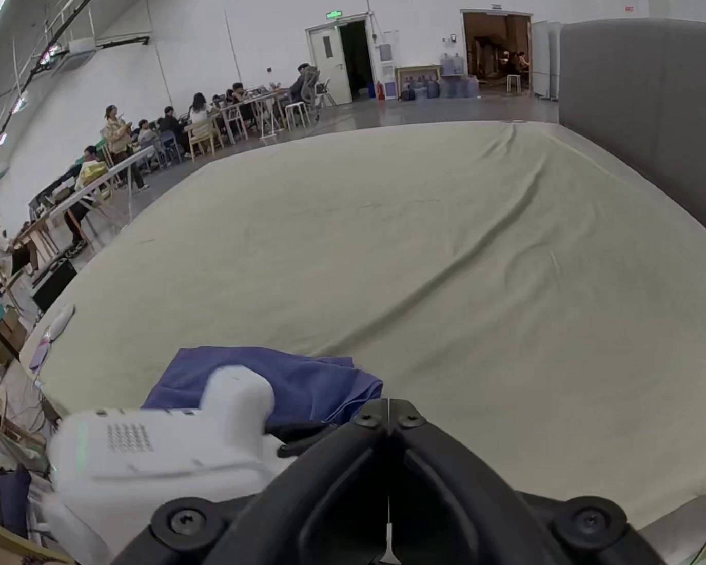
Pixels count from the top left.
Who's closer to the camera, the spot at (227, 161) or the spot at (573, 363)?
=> The spot at (573, 363), I think.
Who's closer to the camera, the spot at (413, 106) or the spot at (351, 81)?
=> The spot at (413, 106), I think.
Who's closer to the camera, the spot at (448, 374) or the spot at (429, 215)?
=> The spot at (448, 374), I think.
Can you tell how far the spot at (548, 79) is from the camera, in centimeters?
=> Roughly 419 cm from the viewpoint.
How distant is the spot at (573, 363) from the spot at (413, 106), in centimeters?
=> Around 568 cm, point to point.
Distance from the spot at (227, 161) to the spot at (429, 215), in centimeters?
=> About 133 cm, straight-line.
